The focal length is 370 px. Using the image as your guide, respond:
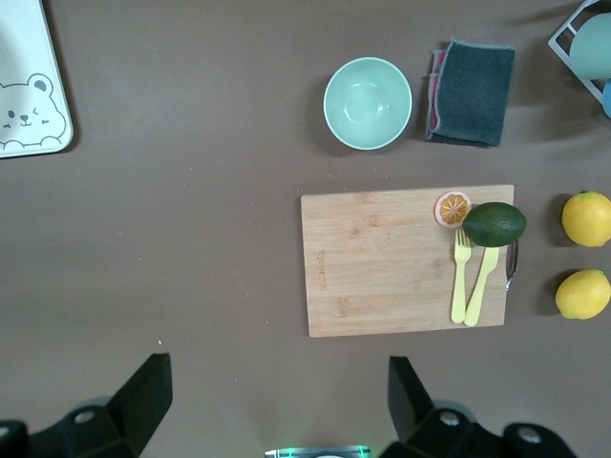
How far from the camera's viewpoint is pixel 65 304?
612 millimetres

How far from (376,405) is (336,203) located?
1.232 ft

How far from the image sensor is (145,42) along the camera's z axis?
528mm

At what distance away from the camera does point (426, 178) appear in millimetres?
574

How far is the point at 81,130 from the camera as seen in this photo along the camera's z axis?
554 mm

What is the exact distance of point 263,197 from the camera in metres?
0.579

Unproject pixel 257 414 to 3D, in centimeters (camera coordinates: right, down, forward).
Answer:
(-9.1, 33.2, 66.3)

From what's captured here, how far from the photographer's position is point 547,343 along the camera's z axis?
2.090 feet

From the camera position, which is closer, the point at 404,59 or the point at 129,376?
the point at 404,59

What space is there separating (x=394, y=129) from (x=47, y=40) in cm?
50.8

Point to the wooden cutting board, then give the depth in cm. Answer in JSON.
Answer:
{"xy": [382, 262], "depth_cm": 59.0}

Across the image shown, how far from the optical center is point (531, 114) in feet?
1.818

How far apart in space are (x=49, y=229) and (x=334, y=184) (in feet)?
1.511

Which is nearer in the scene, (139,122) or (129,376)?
(139,122)

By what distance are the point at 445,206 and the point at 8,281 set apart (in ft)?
2.345

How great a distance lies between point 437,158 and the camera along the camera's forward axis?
56.8 centimetres

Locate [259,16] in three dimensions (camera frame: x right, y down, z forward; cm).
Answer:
(-6.9, -30.5, 52.2)

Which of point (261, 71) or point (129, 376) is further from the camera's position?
point (129, 376)
